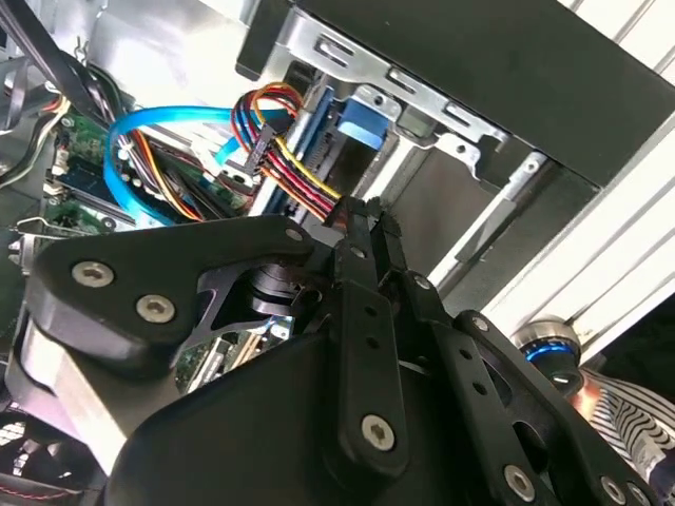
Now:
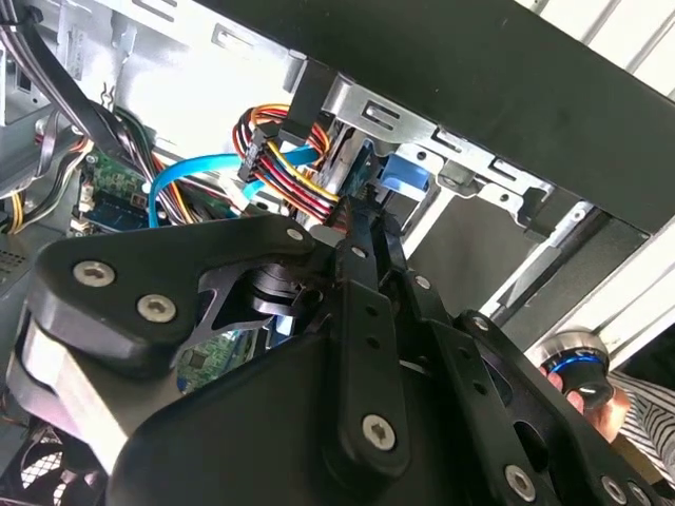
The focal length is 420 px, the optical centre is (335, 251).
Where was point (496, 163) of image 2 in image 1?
[449, 107]
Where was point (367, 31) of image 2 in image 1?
out of view
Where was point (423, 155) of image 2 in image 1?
[380, 100]
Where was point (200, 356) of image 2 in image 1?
hidden
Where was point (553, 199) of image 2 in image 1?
[506, 149]
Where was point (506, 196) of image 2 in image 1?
[463, 147]
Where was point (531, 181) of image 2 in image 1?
[484, 128]
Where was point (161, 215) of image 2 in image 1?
[136, 183]
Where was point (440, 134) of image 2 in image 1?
[393, 73]
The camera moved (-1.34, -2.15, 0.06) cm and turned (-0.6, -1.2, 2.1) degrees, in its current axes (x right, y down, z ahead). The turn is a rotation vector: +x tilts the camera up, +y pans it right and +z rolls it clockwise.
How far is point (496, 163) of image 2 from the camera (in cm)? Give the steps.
Same point in image 1: (449, 107)
Lens distortion: small
Without the rotation = (449, 107) rotated by (0.6, 1.2, -2.1) degrees = (453, 97)
Shift in y = 97 − 163 = -66 px
Pixels from centre = 97 − 251 = -154 px
Depth = (focal length × move down − pixels from centre × move ahead) / shift = (420 × (-2.15) − (-154) × 0.06) / (-66) = (-903 − (-9.24)) / (-66) = -893.76 / (-66) = 13.5 cm
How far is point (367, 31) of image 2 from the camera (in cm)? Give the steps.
Same point in image 1: out of view, so can't triangulate
Depth by eye ≈ 10.9 cm
